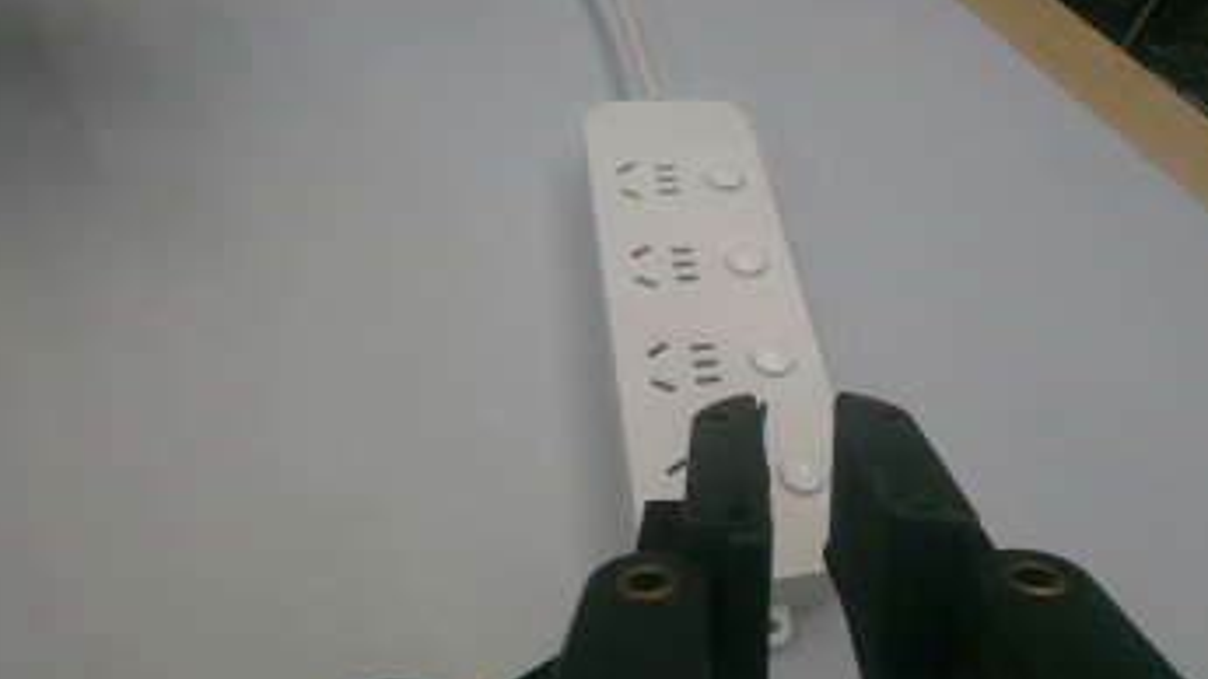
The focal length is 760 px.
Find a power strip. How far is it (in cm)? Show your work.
Location: (705, 309)
Endpoints: (619, 380), (817, 355)
Size in pixels = √((817 - 619)² + (380 - 355)²) = 200 px
Actual size ≈ 6.5 cm
Distance = focal length · actual size / size in pixels = 760 · 6.5 / 200 = 24.7 cm
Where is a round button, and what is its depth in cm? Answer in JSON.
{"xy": [723, 173], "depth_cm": 28.6}
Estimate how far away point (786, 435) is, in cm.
23.0
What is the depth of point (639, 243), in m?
0.265
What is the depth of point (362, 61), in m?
0.343
